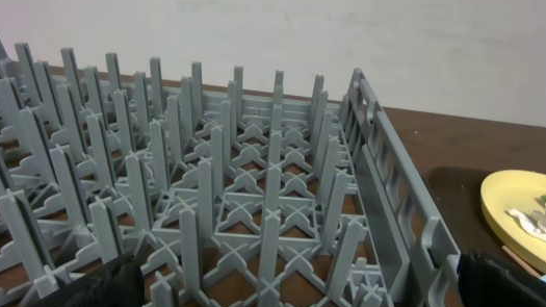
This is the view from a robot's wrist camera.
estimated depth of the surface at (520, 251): 31.3 centimeters.
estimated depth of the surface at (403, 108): 61.0 centimeters.
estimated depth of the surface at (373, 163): 34.6 centimeters.
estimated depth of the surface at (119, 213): 32.9 centimeters.
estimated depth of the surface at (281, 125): 50.0 centimeters.
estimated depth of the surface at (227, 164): 39.0 centimeters.
